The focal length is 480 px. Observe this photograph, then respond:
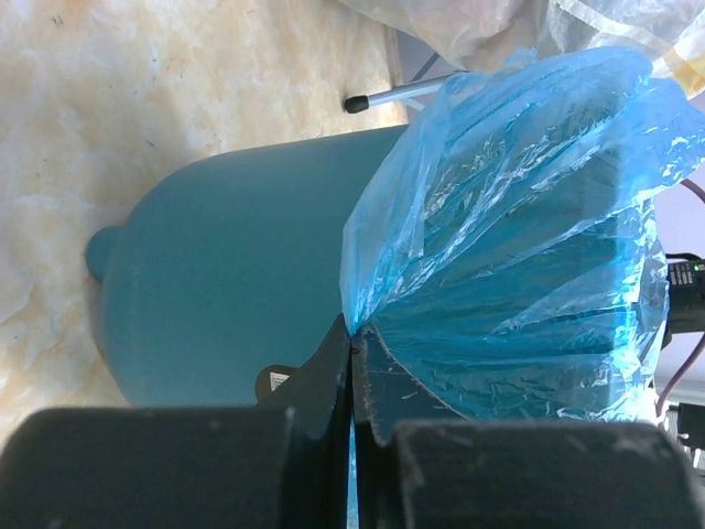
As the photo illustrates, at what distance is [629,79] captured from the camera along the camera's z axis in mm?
157

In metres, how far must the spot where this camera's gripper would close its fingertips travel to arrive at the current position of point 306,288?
0.053

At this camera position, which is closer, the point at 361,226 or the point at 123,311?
the point at 361,226

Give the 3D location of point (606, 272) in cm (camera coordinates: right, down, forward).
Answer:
(8.1, 0.3, 15.1)

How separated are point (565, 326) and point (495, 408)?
0.112 ft

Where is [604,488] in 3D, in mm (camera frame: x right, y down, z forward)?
(16, 14, 30)

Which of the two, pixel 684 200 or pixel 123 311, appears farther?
pixel 684 200

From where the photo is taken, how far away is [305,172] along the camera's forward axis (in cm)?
23.1

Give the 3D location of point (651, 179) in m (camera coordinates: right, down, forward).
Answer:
(0.098, -0.028, 0.155)

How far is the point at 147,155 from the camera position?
0.319m

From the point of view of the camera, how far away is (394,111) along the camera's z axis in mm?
720

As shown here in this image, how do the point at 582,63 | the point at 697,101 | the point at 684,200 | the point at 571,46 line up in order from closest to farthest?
the point at 582,63 < the point at 571,46 < the point at 697,101 < the point at 684,200

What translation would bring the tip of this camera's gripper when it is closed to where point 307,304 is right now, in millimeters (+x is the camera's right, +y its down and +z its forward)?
(-19, -3, 46)

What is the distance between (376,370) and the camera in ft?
0.327

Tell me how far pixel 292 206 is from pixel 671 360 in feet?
2.728

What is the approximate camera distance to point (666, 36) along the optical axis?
0.405 metres

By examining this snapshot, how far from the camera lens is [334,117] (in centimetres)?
55.4

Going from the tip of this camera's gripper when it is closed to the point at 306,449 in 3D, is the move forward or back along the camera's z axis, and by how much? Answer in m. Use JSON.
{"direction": "back", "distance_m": 0.107}

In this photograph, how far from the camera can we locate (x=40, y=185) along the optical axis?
0.257 meters

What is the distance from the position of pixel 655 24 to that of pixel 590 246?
365 mm

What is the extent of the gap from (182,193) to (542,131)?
190 millimetres

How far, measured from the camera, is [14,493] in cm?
3.0

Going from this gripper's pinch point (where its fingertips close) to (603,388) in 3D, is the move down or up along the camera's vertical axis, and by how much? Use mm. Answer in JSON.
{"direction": "down", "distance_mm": 19}

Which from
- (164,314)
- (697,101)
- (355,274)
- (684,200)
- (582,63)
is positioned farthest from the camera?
(684,200)

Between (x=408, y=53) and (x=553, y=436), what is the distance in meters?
0.783

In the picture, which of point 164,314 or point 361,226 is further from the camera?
point 164,314

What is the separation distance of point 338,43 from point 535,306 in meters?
0.497
